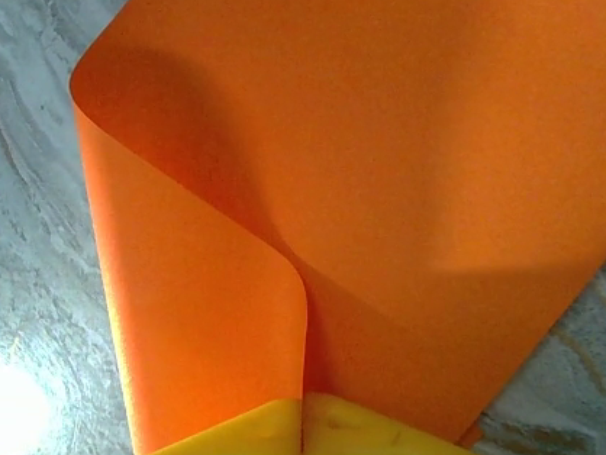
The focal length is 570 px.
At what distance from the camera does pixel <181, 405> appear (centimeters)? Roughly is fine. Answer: 11 centimeters
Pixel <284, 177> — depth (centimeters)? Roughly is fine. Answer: 10 centimeters
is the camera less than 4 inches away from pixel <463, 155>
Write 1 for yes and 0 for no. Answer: 1
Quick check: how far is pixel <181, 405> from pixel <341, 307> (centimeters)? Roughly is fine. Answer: 4 centimeters
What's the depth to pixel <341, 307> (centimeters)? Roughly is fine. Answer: 9 centimeters
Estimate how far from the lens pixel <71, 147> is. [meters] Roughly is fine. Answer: 0.13 meters
